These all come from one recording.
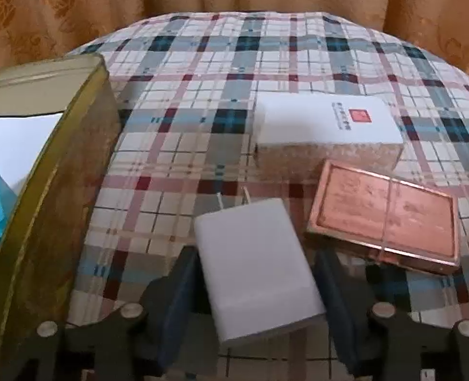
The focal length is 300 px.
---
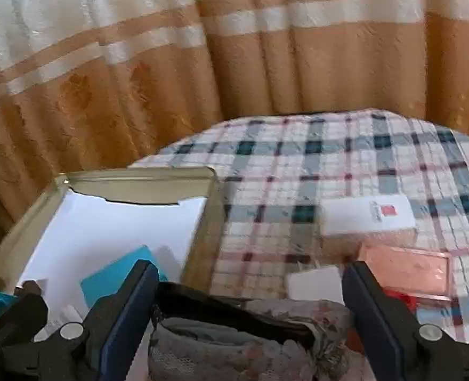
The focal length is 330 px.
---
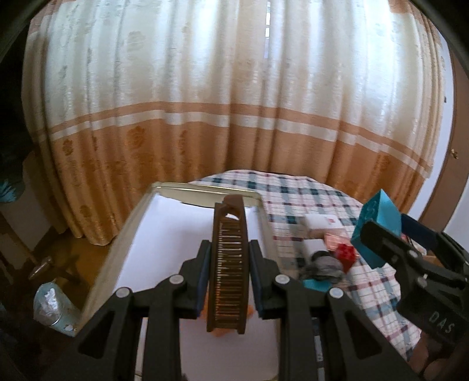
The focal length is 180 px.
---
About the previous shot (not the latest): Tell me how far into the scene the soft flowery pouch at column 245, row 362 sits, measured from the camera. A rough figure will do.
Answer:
About 75 millimeters.
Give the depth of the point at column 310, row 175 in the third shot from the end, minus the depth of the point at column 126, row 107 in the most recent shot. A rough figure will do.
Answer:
-295 millimeters.
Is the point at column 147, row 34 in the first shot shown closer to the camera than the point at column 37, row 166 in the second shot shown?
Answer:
Yes.
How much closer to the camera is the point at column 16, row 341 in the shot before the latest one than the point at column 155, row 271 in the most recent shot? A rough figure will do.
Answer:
103 millimeters.
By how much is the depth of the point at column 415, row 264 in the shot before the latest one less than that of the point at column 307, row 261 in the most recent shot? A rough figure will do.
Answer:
38 millimeters.
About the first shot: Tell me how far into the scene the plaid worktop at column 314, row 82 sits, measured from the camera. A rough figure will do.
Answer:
About 205 millimeters.
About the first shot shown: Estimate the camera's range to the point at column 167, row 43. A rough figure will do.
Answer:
About 249 millimeters.
